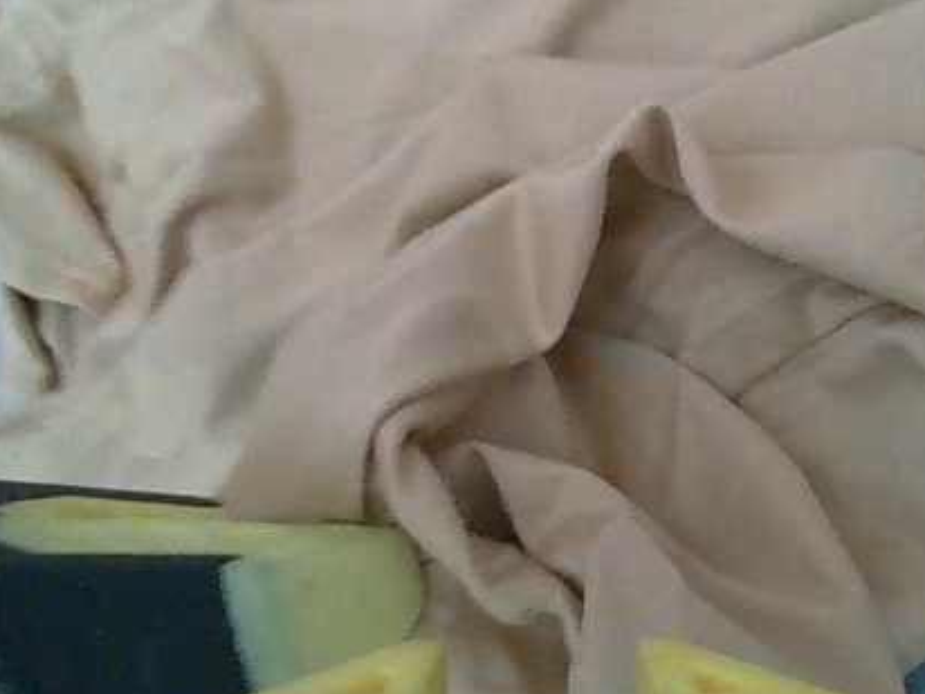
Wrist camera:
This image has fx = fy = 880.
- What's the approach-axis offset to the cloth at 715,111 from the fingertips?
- 12.2cm more.
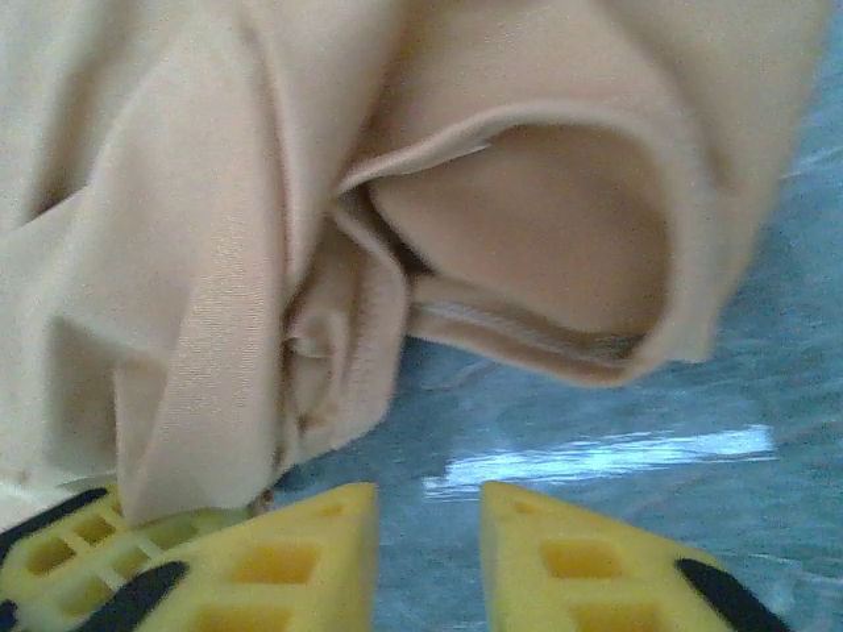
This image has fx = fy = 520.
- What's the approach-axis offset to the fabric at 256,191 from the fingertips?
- 4.2cm more.
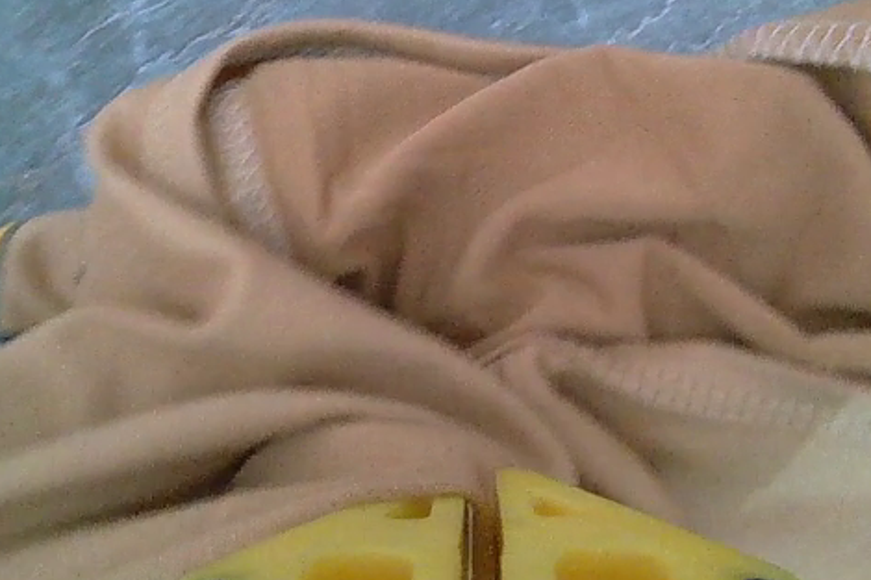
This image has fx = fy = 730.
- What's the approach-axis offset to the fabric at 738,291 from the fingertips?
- 3.3cm more.
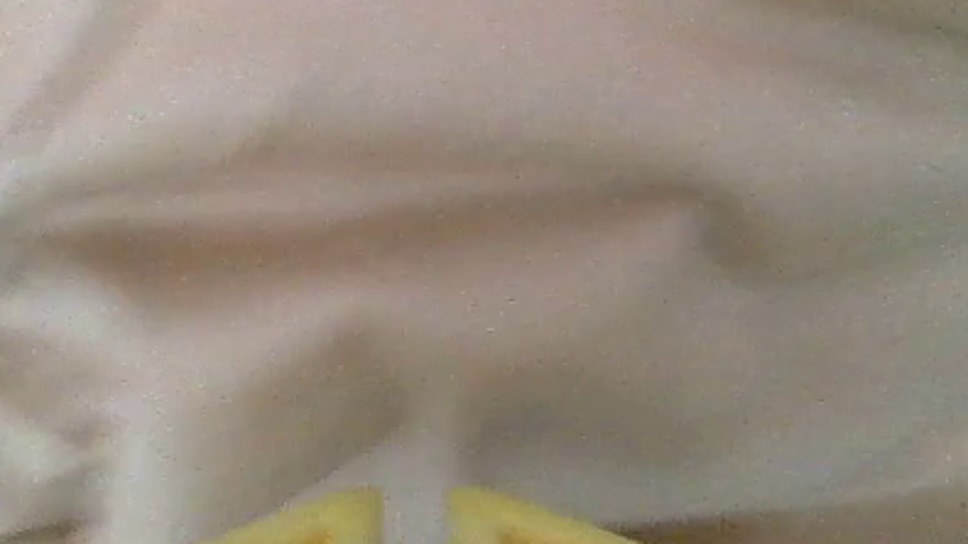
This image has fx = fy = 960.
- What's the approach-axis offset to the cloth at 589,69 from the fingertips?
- 5.7cm more.
